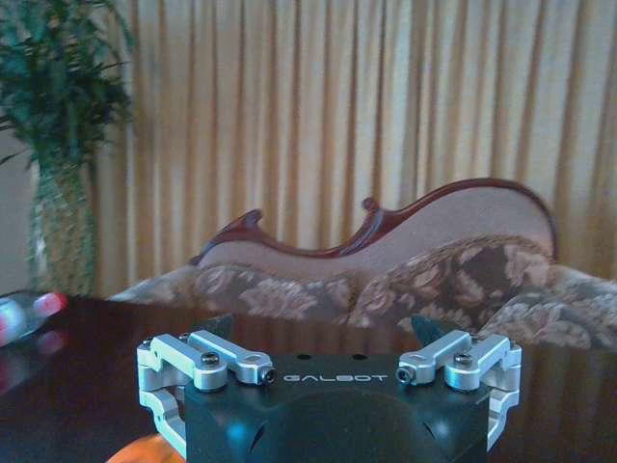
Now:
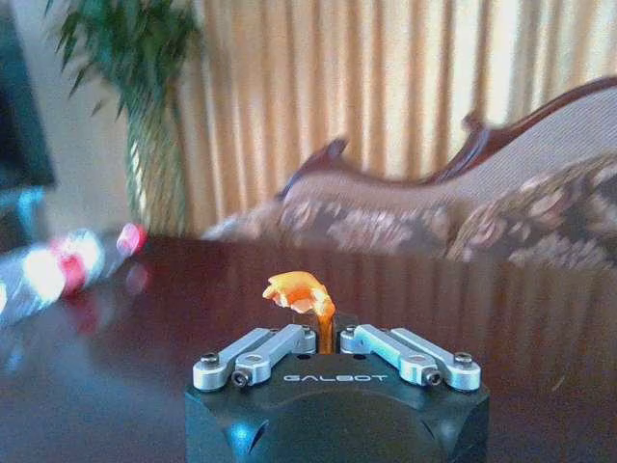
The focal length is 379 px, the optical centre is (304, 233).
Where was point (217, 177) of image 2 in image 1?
[130, 238]
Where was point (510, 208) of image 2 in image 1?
[398, 280]
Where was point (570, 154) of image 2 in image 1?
[443, 237]
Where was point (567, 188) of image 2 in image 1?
[441, 265]
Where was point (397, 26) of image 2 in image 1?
[310, 119]
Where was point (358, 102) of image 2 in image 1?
[274, 179]
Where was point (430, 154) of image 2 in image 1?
[335, 230]
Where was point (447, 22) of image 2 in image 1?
[351, 121]
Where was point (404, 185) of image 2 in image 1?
[312, 256]
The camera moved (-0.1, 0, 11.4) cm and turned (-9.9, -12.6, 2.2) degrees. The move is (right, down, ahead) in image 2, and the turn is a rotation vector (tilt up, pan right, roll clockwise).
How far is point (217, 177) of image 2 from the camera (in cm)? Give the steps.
In image 1: (130, 238)
Lens distortion: small
Corrected for the turn = (130, 238) rotated by (9.9, 12.6, -2.2) degrees = (221, 179)
Shift in x = 221 - 217 = 4 px, too small to triangulate
Estimated depth ≈ 261.9 cm
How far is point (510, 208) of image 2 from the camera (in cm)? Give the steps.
In image 1: (398, 280)
Lens distortion: small
Corrected for the turn = (398, 280) rotated by (9.9, 12.6, -2.2) degrees = (493, 210)
Shift in x = 493 - 510 = -17 px
Pixels from centre = 493 - 304 = 189 px
Depth = (focal length * move right - pixels from centre * move ahead) / shift = (379 * (-0.1) - 189 * 11.4) / (-17) = (-37.9 - 2154.6) / (-17) = -2192.5 / (-17) = 129.0 cm
